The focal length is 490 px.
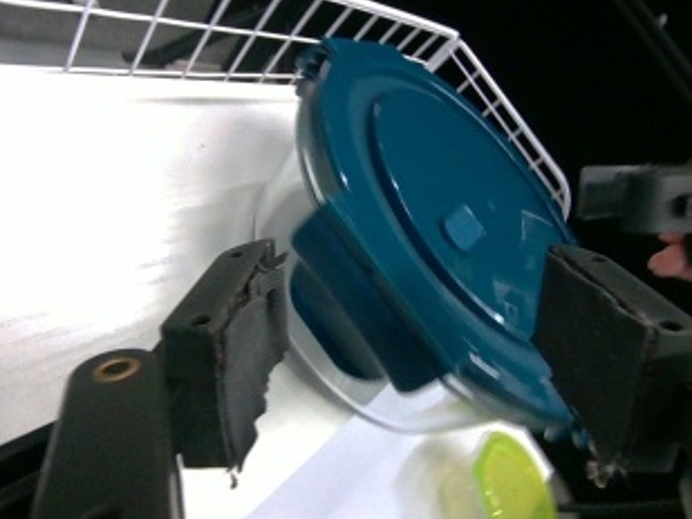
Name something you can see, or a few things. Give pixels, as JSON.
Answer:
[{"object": "lid", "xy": [440, 218]}]

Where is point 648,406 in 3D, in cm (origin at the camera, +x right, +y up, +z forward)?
(4.8, -2.3, 7.4)

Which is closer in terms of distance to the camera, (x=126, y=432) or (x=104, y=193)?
(x=126, y=432)

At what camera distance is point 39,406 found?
27.7cm

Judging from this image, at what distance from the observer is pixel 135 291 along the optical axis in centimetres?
34.8

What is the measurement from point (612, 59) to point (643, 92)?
0.097 metres

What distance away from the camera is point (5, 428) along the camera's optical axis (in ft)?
0.862

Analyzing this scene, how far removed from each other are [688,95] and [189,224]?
1.020m

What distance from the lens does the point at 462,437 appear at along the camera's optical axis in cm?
51.2

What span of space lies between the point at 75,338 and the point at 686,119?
1133 mm

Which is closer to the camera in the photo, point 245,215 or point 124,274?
point 124,274

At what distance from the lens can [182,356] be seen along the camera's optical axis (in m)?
0.075

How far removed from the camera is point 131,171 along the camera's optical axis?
407 mm

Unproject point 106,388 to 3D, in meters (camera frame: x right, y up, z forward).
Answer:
(-0.031, -0.016, 0.063)

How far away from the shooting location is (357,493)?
0.395 m

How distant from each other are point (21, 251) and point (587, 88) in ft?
3.605

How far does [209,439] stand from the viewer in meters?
0.079

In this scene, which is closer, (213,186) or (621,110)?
(213,186)
